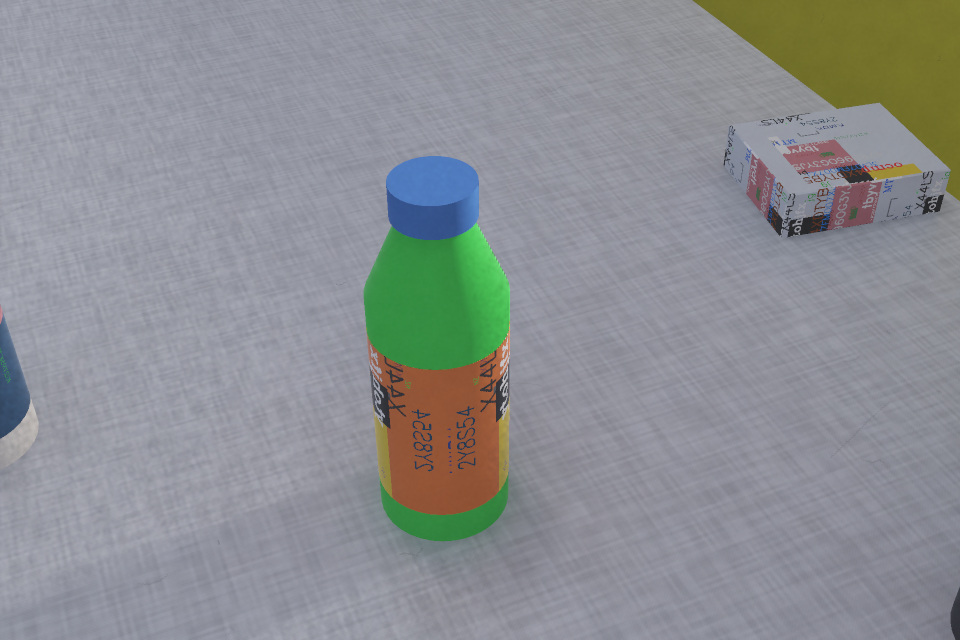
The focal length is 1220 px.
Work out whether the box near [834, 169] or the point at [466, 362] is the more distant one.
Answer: The box near [834, 169]
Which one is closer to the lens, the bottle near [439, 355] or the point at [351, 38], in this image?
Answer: The bottle near [439, 355]
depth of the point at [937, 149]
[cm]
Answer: 100.0 centimeters
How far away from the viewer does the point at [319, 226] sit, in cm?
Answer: 63.1 centimeters
